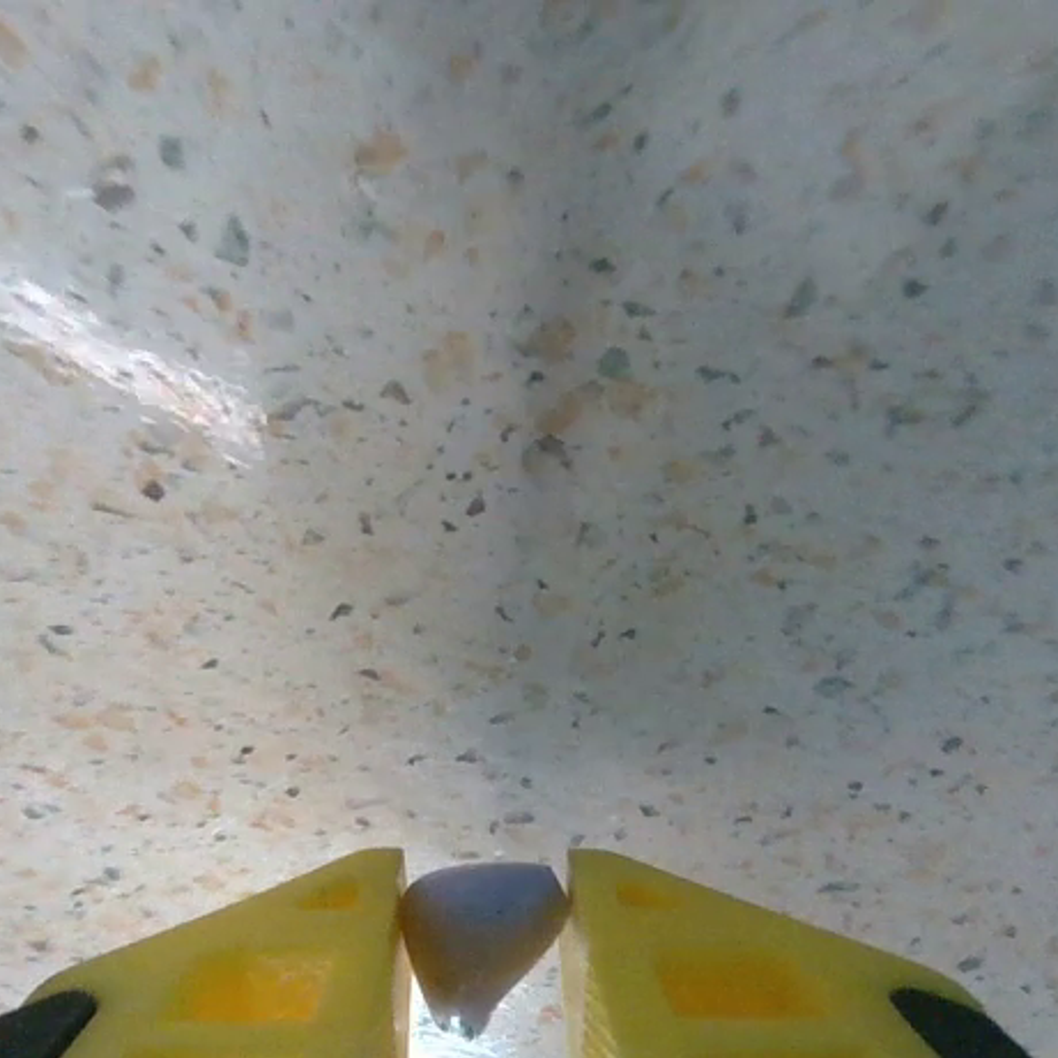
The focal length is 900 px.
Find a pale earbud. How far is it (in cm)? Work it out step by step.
Pixel: (474, 939)
Edges: (421, 988), (522, 863)
Span in the image = √((522 − 421)² + (988 − 863)²) = 161 px
Actual span ≈ 1.6 cm
Depth = focal length × actual span / span in the image = 900 × 1.6 / 161 = 8.9 cm
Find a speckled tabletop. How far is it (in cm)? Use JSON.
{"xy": [654, 346], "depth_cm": 7.6}
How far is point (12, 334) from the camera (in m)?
0.077
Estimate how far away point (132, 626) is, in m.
0.095
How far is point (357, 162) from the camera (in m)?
0.068
